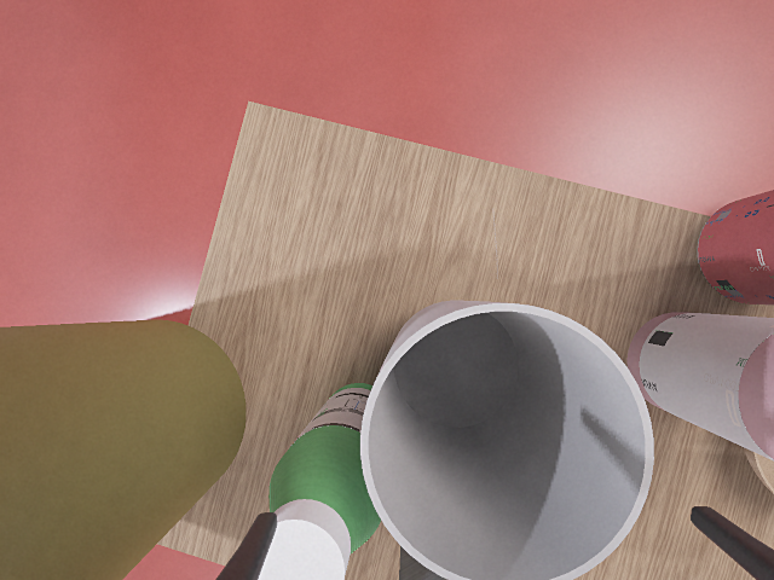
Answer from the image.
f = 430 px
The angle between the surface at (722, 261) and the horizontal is 90°.
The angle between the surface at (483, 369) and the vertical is 90°.
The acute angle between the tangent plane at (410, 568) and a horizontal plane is 90°.
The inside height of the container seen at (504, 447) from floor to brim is 0.150 m.
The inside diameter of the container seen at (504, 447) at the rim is 0.083 m.
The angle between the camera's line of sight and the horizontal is 86°.
